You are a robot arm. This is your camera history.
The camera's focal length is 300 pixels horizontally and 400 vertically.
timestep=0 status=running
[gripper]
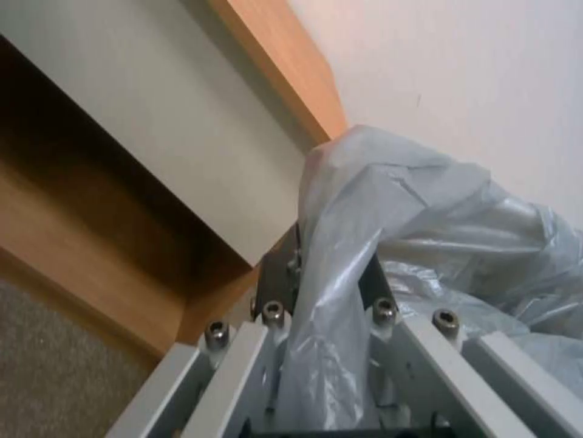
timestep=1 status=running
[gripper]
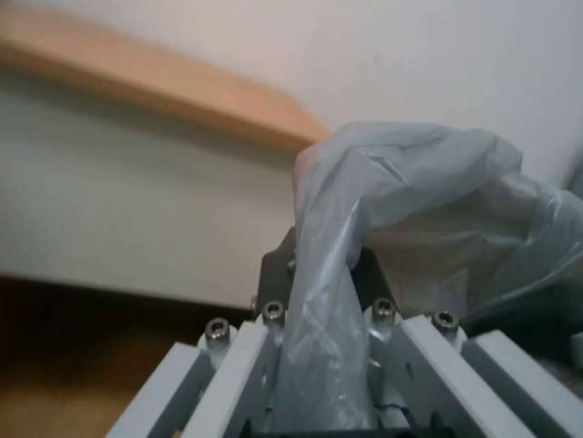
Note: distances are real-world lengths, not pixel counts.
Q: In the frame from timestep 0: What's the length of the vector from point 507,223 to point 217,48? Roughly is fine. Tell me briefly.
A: About 9 in, straight-line.
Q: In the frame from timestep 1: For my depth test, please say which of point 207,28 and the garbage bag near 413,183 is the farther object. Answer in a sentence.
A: That's point 207,28.
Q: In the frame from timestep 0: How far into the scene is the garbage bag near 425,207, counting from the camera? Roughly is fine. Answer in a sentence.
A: That's 5 in.
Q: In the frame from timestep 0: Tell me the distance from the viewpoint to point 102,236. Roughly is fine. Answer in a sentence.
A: Its depth is about 19 in.
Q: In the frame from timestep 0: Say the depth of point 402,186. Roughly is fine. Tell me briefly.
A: Maybe 5 in.
